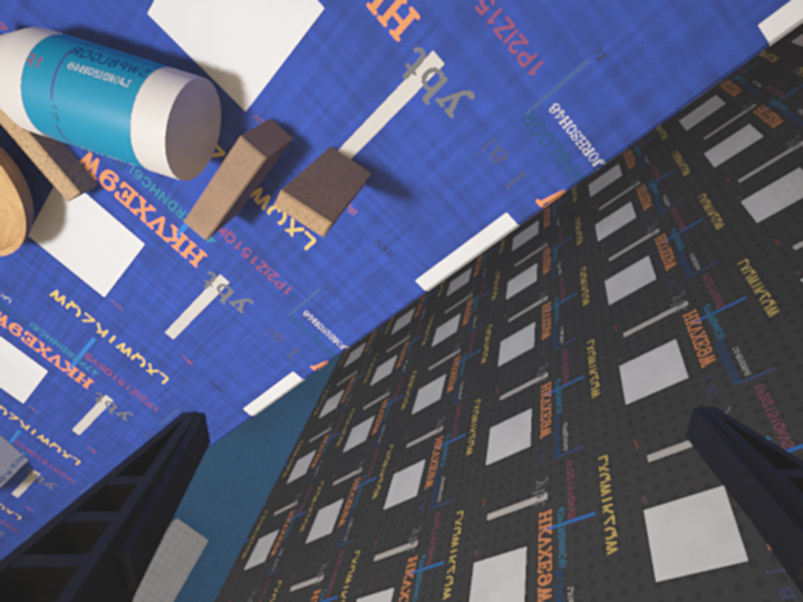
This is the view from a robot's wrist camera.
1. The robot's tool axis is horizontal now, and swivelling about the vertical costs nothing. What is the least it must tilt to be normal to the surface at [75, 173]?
0 deg
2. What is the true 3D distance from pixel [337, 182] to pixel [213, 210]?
2.5 inches
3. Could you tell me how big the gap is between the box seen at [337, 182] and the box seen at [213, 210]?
0.7 inches
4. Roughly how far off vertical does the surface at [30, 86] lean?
73 deg
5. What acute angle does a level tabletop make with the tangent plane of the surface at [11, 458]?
90 deg
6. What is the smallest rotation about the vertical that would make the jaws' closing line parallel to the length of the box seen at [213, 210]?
49 deg
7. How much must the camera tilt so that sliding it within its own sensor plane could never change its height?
36 deg
